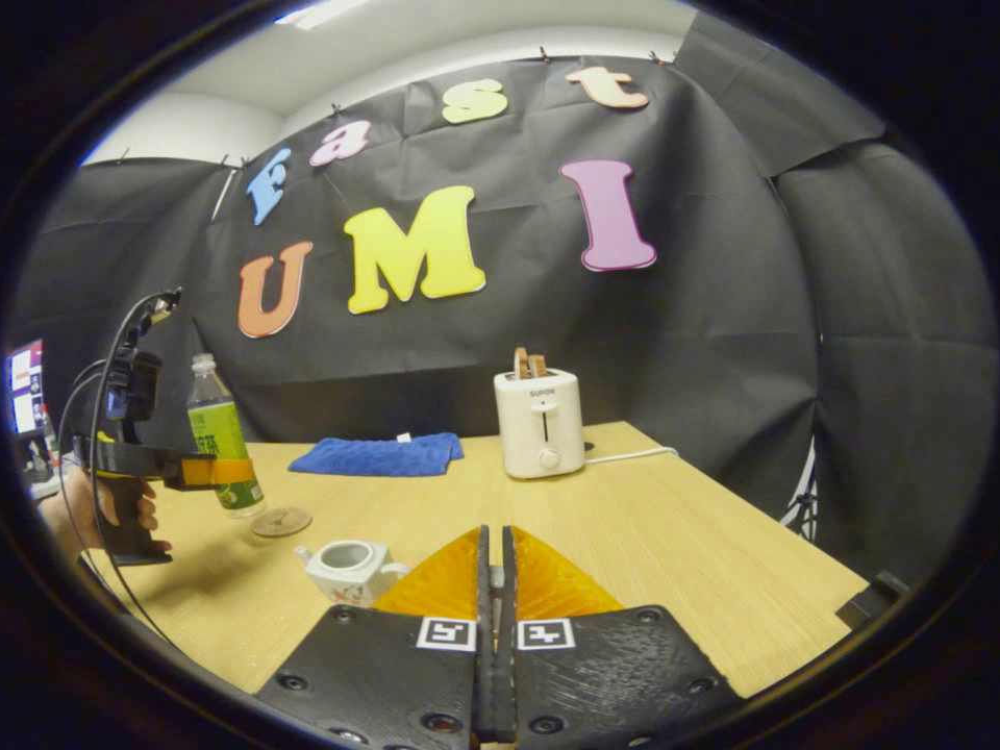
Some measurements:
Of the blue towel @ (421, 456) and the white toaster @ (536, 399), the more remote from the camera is the blue towel.
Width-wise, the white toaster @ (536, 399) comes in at 124 millimeters.
